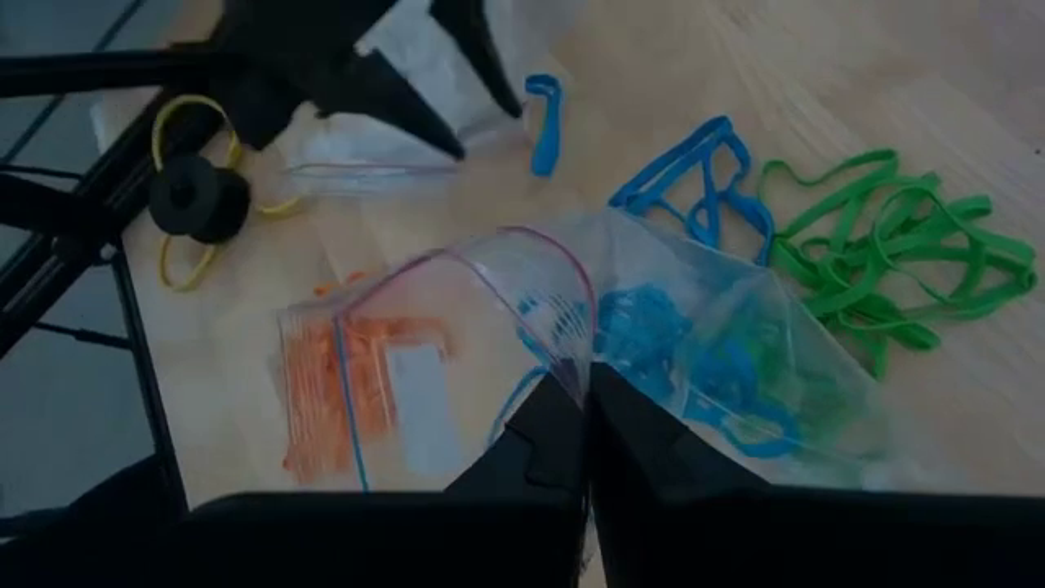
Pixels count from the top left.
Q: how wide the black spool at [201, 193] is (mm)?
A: 77 mm wide.
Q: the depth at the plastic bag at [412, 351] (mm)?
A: Estimated at 345 mm.
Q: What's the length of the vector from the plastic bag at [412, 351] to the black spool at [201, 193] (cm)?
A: Looks like 22.8 cm.
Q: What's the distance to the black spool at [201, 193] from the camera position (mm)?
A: Depth: 417 mm.
